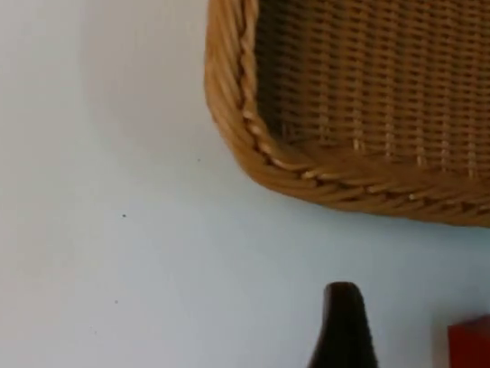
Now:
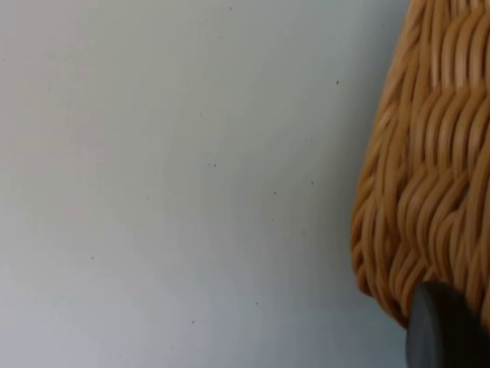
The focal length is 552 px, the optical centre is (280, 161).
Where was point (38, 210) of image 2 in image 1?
[52, 60]
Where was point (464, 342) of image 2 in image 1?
on the gripper
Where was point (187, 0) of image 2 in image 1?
out of view
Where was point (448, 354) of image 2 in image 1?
on the gripper
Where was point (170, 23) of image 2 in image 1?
out of view
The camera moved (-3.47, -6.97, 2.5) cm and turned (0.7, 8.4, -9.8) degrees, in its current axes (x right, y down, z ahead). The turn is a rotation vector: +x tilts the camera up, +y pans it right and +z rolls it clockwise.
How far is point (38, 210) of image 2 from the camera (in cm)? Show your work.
Same point in image 1: (52, 60)
Lens distortion: small
With the camera's turn undone = (52, 60) rotated by (-0.7, -8.4, 9.8) degrees = (-26, 13)
Disparity in y = 13 − 210 = -197 px
Pixels from centre = 13 − 161 = -148 px
Depth = (focal length × move down − pixels from centre × move ahead) / disparity = (552 × (-6.97) − (-148) × 2.5) / (-197) = (-3847.44 − (-370)) / (-197) = -3477.44 / (-197) = 17.7 cm
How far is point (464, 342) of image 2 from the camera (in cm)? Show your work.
Same point in image 1: it moves with the camera, so can't triangulate
Depth ≈ 9.1 cm
